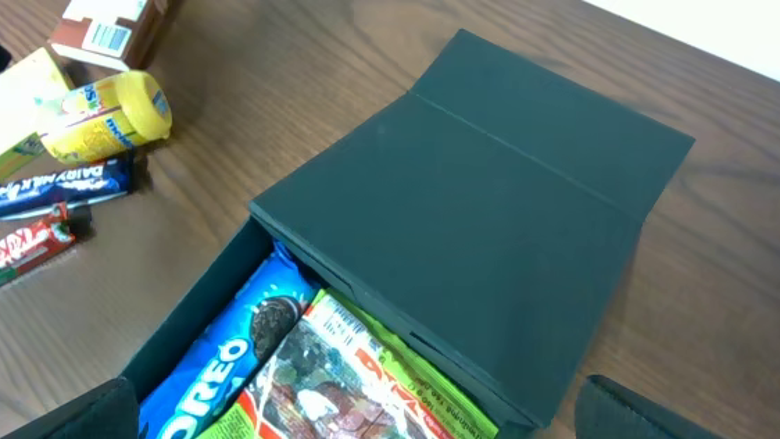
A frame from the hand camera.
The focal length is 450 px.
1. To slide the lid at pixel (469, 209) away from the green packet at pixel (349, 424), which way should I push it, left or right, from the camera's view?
Right.
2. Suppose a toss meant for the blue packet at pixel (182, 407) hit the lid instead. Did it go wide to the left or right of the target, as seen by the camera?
Right.
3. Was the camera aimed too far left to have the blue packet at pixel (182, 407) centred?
No.
